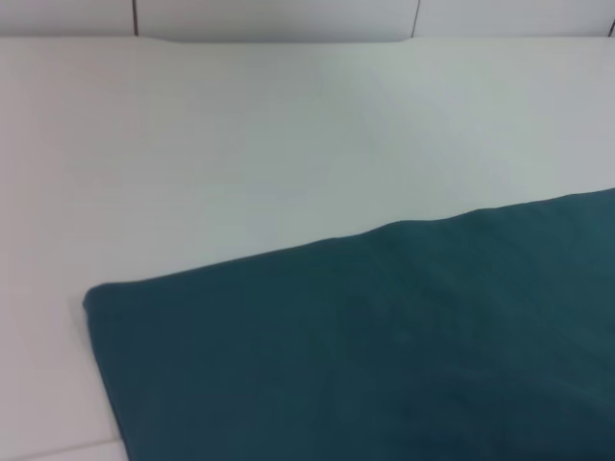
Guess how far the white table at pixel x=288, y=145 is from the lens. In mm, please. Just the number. 556
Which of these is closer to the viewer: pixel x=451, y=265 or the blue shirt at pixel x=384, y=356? blue shirt at pixel x=384, y=356
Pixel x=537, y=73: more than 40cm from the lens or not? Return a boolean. true
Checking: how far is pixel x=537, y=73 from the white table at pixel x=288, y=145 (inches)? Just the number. 16.5
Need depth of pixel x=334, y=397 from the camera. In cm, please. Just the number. 32.6
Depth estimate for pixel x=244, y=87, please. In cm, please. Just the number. 64.1
